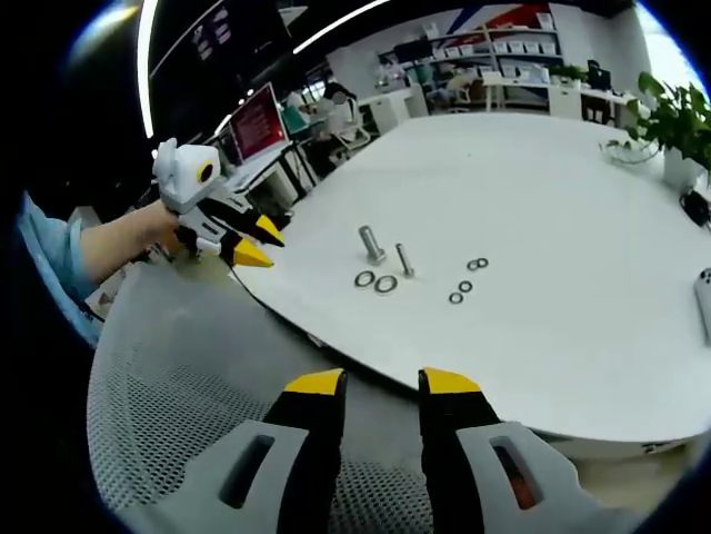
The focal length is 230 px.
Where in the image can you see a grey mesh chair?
(200, 378)

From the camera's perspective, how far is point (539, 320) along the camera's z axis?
22.1cm

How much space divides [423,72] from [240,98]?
3.69 meters

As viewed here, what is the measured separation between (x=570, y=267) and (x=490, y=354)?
178 mm

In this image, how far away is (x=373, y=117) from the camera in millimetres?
3092

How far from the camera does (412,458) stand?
0.18 m

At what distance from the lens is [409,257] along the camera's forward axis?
1.231 feet

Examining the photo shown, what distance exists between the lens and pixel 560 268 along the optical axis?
250mm

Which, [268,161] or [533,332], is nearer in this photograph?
[533,332]

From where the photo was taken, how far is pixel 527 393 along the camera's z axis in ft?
0.57

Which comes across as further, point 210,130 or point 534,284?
point 210,130

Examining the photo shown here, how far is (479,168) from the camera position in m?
0.50

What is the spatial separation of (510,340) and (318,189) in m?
0.72

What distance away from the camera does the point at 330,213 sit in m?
0.59

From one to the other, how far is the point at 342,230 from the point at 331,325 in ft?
0.78

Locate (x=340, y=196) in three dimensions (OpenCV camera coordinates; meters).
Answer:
(-0.087, -0.200, 0.644)

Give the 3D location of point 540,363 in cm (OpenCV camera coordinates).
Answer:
(18.2, 10.4, 18.9)

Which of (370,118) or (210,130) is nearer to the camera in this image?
(370,118)
